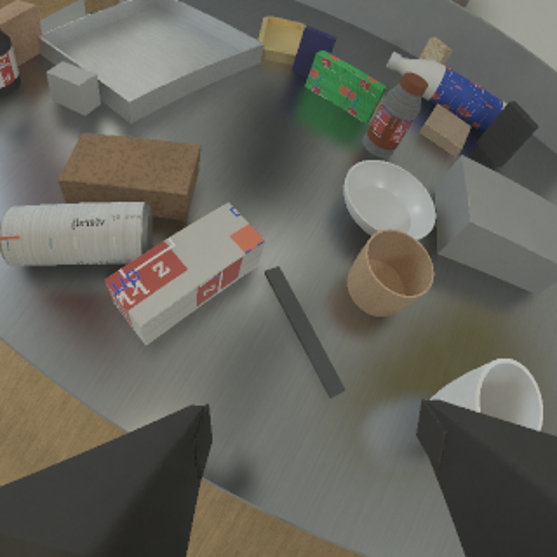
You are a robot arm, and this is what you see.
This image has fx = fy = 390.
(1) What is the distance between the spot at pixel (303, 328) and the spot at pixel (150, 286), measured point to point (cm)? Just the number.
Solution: 13.5
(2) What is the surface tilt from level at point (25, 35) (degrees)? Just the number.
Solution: 90
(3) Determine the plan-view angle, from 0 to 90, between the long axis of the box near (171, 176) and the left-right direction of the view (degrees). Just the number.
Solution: 4
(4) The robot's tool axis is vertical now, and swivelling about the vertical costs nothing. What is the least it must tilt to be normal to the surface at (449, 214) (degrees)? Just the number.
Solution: 90
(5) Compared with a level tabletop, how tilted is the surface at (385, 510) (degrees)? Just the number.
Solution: 0
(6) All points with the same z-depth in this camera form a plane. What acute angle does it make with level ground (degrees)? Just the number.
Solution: 30
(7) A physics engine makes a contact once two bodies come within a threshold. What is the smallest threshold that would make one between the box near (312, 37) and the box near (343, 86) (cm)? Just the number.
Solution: 1.0
